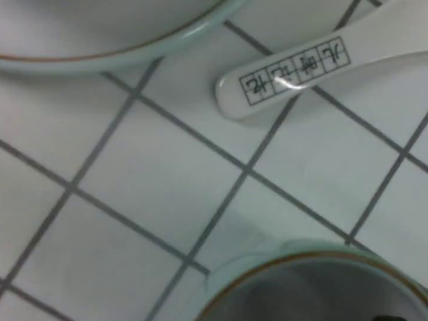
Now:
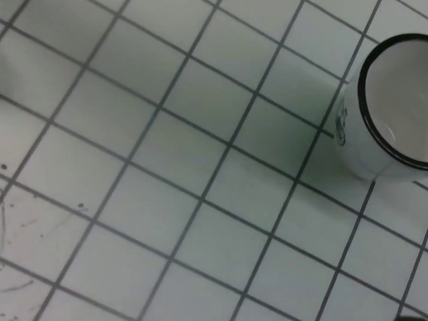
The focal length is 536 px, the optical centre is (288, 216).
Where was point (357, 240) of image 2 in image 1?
out of view
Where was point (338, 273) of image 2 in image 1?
out of view
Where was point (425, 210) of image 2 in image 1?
out of view
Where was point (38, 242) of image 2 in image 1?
out of view
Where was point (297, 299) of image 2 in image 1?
out of view
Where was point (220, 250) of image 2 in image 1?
out of view
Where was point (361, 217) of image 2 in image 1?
out of view
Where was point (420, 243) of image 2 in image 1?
out of view
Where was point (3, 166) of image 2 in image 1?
out of view
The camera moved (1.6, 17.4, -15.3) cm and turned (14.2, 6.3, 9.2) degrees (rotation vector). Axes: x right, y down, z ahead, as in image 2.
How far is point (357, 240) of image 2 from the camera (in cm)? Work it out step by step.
Same point in image 1: out of view, so can't triangulate
Estimated depth ≈ 34.5 cm
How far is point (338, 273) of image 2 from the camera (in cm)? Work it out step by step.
Same point in image 1: out of view, so can't triangulate
Estimated depth ≈ 33.6 cm
